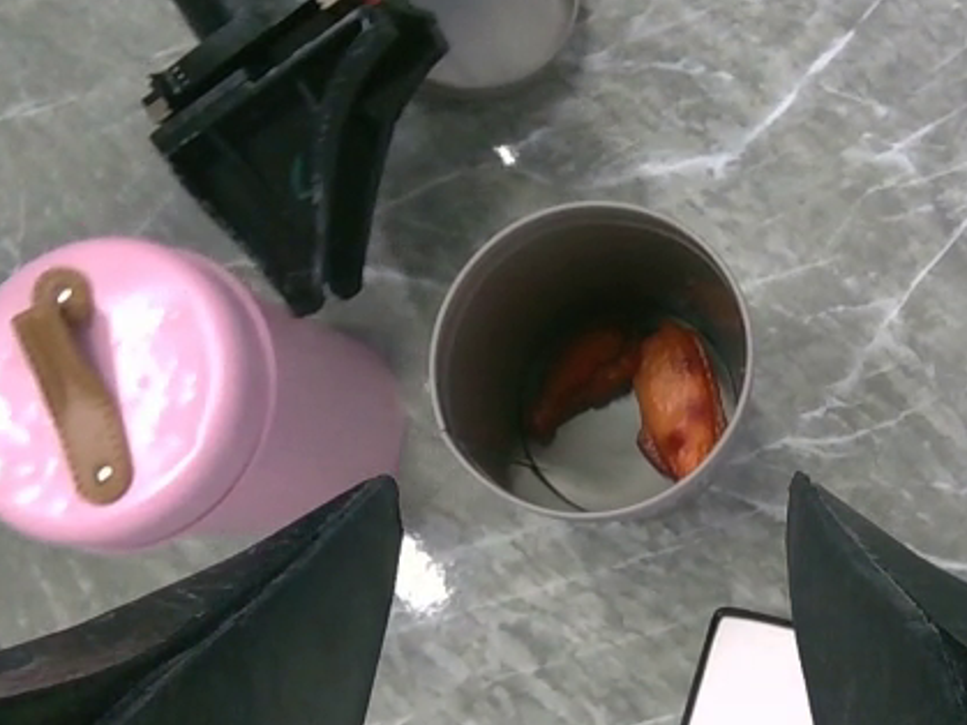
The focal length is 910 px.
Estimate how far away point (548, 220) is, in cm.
30.4
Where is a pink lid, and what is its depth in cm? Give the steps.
Location: (174, 345)
Opposite edges: (84, 545), (137, 240)
Span in pixels = √((137 − 84)² + (545 − 240)²) = 310 px
Actual span ≈ 10.1 cm
Distance from the camera = focal length × actual span ÷ span in pixels = 910 × 10.1 ÷ 310 = 29.6 cm
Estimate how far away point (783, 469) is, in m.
0.433
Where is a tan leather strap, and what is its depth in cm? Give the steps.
Location: (81, 405)
Opposite edges: (44, 275), (99, 504)
Span in pixels = √((99 − 44)² + (504 − 275)²) = 236 px
Actual span ≈ 7.7 cm
Distance from the camera = focal length × actual span ÷ span in pixels = 910 × 7.7 ÷ 236 = 29.7 cm
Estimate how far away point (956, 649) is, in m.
0.079
